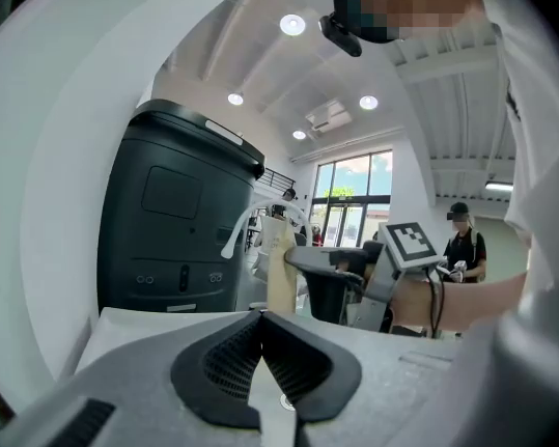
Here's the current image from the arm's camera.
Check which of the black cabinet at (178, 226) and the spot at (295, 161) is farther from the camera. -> The spot at (295, 161).
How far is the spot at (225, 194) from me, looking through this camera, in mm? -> About 504 millimeters from the camera.
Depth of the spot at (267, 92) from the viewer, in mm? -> The spot at (267, 92) sits about 4350 millimeters away.
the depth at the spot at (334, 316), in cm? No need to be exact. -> 18 centimeters.
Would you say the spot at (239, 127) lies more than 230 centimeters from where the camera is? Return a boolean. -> True
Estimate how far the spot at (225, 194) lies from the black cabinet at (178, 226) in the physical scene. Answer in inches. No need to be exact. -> I get 7 inches.
